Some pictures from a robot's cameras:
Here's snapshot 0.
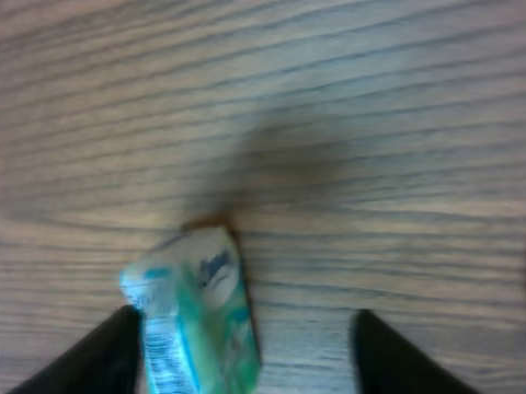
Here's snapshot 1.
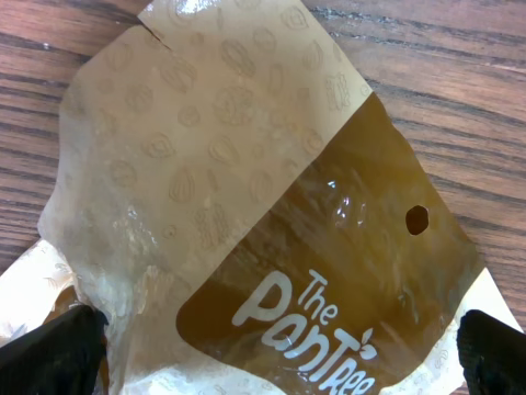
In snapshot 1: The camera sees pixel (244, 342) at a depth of 7.3 cm.
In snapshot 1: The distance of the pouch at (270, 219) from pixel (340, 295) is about 2.5 cm.
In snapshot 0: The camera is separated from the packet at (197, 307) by 10.8 cm.
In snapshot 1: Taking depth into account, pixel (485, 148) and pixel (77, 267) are 11.1 cm apart.
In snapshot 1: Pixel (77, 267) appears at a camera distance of 8.3 cm.
